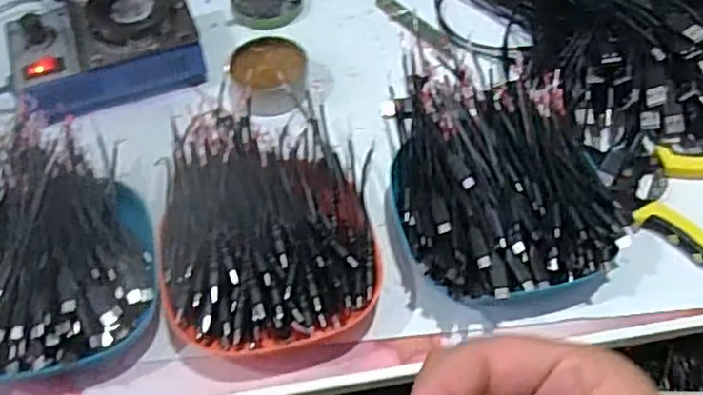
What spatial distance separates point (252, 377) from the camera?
40.1 centimetres

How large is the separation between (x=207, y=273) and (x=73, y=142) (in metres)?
0.146

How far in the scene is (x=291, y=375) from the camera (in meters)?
0.407

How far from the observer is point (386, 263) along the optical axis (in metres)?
0.452

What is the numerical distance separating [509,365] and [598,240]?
211mm

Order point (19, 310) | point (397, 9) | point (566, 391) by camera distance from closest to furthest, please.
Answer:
1. point (566, 391)
2. point (19, 310)
3. point (397, 9)

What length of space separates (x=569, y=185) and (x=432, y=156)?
3.46 inches

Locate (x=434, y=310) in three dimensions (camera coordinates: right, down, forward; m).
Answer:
(0.053, 0.073, 0.427)

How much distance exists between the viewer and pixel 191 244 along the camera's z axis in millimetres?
409

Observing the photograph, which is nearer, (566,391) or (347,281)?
(566,391)

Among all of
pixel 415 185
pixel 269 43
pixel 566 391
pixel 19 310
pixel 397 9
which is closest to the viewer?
pixel 566 391

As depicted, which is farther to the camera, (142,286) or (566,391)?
(142,286)

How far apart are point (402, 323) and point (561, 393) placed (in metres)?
0.207

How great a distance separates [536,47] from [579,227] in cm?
19.1

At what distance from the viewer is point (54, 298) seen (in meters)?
0.389

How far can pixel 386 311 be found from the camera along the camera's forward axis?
1.401 ft

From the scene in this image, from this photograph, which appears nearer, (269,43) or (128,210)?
(128,210)

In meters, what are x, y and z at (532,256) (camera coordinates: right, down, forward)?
(0.111, 0.037, 0.418)

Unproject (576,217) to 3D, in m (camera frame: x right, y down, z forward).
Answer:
(0.135, 0.012, 0.410)

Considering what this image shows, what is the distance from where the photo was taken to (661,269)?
17.48 inches

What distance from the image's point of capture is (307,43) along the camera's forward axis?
23.02 inches

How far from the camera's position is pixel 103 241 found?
0.419 meters

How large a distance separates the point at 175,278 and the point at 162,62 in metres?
0.210
